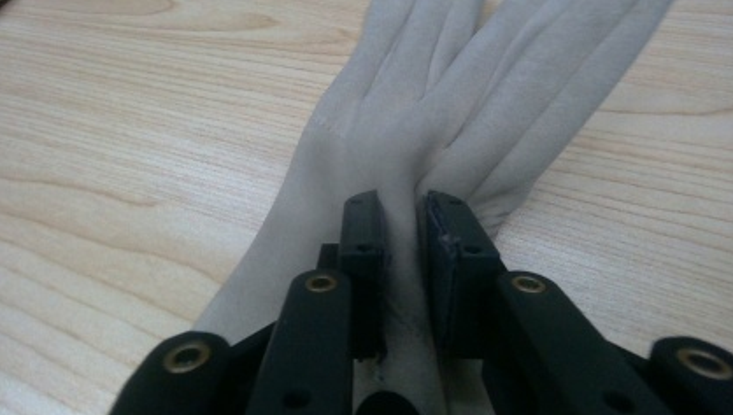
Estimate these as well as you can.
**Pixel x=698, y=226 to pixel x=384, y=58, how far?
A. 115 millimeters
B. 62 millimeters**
A.

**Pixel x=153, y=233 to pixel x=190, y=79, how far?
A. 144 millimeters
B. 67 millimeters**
B.

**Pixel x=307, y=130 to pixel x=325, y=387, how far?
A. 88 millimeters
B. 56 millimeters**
A.

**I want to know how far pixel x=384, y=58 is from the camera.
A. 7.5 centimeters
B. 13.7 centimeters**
B.

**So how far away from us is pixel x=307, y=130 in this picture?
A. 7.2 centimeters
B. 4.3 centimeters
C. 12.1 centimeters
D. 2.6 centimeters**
C.

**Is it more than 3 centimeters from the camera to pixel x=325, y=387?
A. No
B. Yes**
B.

